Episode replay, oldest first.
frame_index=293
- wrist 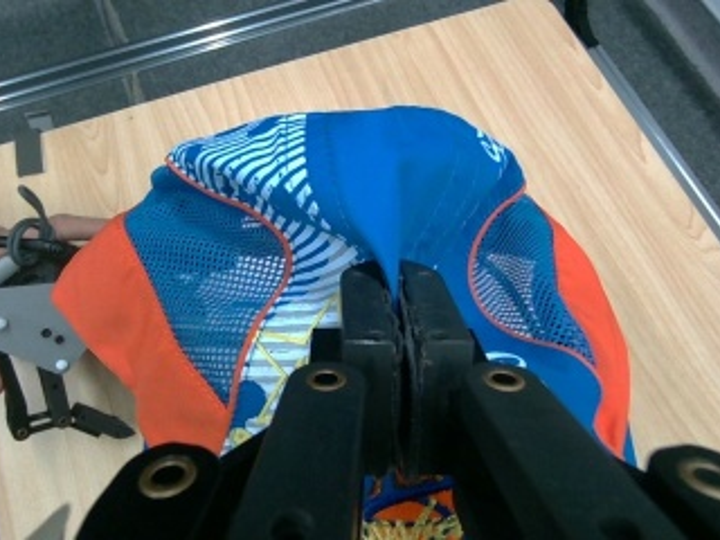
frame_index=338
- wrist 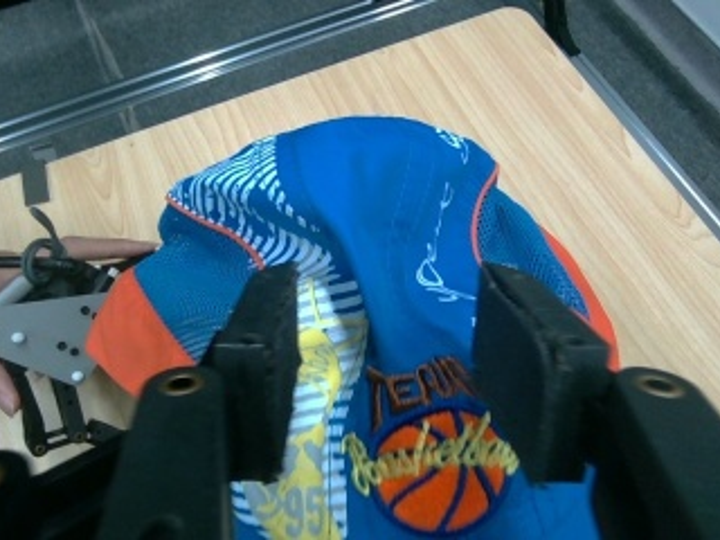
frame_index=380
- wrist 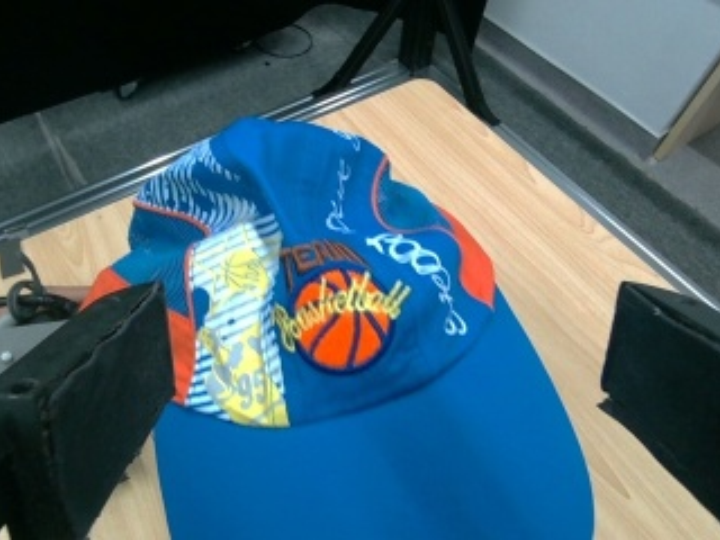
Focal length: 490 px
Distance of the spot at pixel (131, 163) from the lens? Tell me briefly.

Its depth is about 1340 mm.

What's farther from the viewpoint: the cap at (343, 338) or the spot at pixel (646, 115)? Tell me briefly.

Probably the spot at pixel (646, 115).

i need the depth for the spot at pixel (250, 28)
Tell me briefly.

Close to 1579 mm.

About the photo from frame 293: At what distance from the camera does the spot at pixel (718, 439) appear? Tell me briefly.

372 mm from the camera.

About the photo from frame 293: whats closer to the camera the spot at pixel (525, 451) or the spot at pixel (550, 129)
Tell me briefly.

That's the spot at pixel (525, 451).

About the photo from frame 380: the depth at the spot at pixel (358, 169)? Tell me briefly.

It's roughly 230 mm from the lens.

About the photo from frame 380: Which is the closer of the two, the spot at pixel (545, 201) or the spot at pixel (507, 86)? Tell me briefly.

Going with the spot at pixel (545, 201).

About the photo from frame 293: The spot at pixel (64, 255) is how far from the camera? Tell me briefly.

The camera is 260 mm from the spot at pixel (64, 255).

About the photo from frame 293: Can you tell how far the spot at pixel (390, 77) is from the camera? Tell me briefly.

Close to 464 mm.

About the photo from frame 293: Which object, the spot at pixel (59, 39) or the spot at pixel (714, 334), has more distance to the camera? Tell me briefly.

It's the spot at pixel (59, 39).

